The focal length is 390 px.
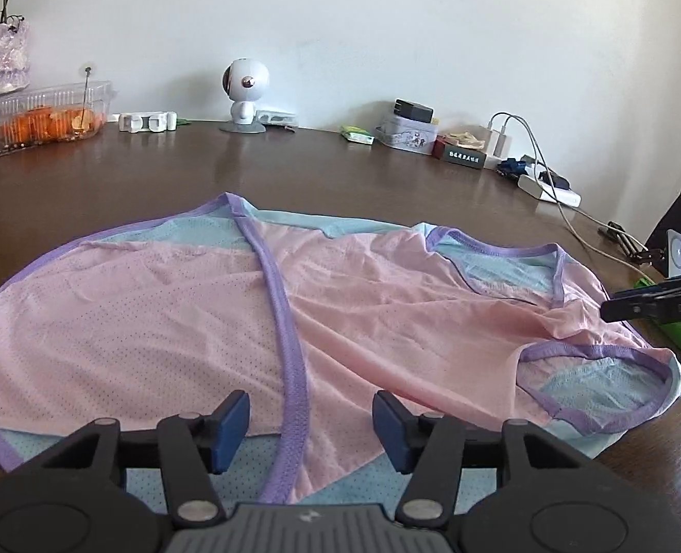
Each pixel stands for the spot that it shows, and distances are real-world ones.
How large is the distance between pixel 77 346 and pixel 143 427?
0.07 metres

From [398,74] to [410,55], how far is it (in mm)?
51

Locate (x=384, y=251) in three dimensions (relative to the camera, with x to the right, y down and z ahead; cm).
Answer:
(3.6, -2.1, 31.8)

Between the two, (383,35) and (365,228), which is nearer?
(365,228)

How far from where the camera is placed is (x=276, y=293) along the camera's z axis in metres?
0.24

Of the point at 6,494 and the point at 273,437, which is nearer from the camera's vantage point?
the point at 6,494

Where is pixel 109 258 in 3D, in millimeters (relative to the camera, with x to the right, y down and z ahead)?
(-163, -15, 239)

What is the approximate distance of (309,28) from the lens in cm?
63.5

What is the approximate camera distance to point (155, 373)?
0.17 metres

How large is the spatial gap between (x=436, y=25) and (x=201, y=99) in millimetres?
504

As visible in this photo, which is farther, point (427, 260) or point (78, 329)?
point (427, 260)

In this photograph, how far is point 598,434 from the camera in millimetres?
192

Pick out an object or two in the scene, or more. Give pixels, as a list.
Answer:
- purple band [284,327]

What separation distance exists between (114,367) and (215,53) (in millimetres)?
671

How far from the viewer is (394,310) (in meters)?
0.25

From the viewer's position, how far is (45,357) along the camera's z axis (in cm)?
15.5

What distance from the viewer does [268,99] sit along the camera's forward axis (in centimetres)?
70.0

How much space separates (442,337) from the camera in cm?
24.0
